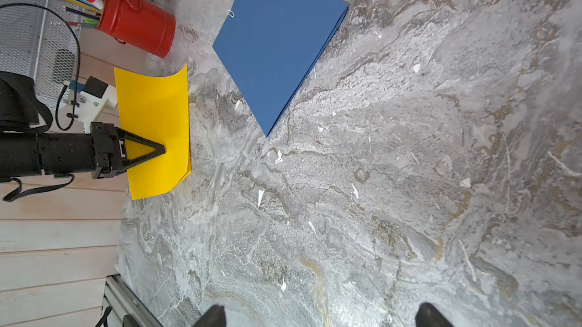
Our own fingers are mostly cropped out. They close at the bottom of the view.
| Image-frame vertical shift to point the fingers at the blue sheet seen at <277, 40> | Up. |
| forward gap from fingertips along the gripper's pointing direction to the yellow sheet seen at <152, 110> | 14 in. |
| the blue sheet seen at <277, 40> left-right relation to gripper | Left. |
